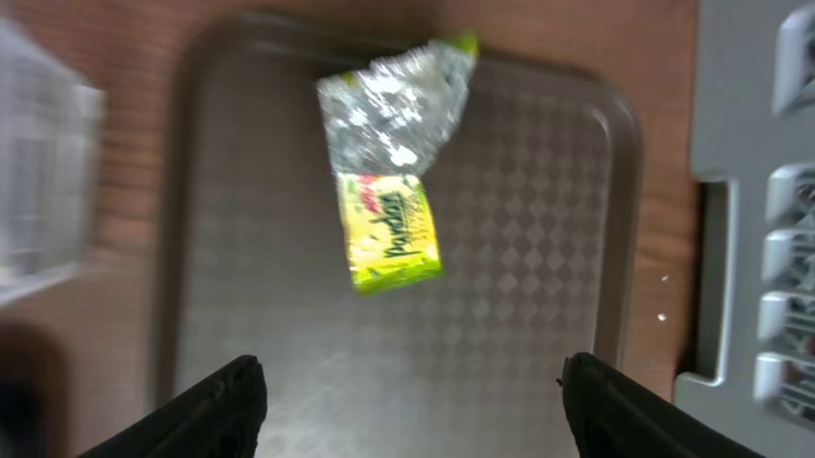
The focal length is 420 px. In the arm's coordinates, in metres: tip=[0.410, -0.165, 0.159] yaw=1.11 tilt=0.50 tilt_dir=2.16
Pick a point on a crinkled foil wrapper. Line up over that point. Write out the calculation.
Crinkled foil wrapper: pixel (391, 103)
Going straight down, the gripper lands at: (336, 277)
Offset right in the picture ≈ 0.028 m
Offset up in the picture ≈ 0.103 m
Picture right, in the arm's axes = (cos(yaw), sin(yaw)) = (cos(1.11), sin(1.11)) = (0.445, 0.896)
Picture up, in the arm's axes = (-sin(yaw), cos(yaw)) = (-0.896, 0.445)
Move = offset right * picture right + offset up * picture up = 0.028 * (0.445, 0.896) + 0.103 * (-0.896, 0.445) = (-0.080, 0.071) m
New position = tip + move = (0.410, -0.165) + (-0.080, 0.071) = (0.330, -0.094) m
Distance to move = sqrt((-0.080)^2 + 0.071^2) = 0.107 m
Lined up already (within 0.02 m)? 0.107 >= 0.02, so no
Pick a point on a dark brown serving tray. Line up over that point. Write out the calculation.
Dark brown serving tray: pixel (414, 369)
Going straight down, the gripper lands at: (336, 277)
Offset right in the picture ≈ 0.050 m
Offset up in the picture ≈ -0.061 m
Picture right, in the arm's axes = (cos(yaw), sin(yaw)) = (cos(1.11), sin(1.11)) = (0.445, 0.896)
Picture up, in the arm's axes = (-sin(yaw), cos(yaw)) = (-0.896, 0.445)
Move = offset right * picture right + offset up * picture up = 0.050 * (0.445, 0.896) + (-0.061) * (-0.896, 0.445) = (0.077, 0.018) m
New position = tip + move = (0.410, -0.165) + (0.077, 0.018) = (0.487, -0.147) m
Distance to move = sqrt(0.077^2 + 0.018^2) = 0.079 m
Lined up already (within 0.02 m)? 0.079 >= 0.02, so no
